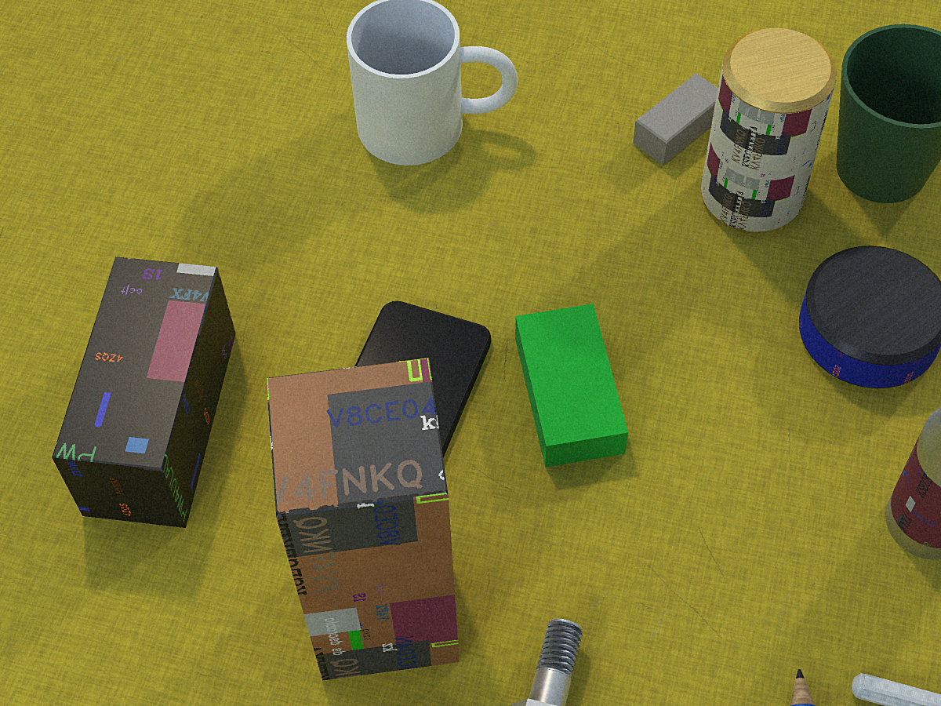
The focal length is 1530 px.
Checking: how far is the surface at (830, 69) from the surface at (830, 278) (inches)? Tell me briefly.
Approximately 4.8 in.

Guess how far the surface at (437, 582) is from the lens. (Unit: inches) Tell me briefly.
Depth: 28.8 in.

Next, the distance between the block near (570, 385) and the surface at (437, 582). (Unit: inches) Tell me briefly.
The distance is about 7.6 in.

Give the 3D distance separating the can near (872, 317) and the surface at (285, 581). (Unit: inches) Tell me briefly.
14.6 in

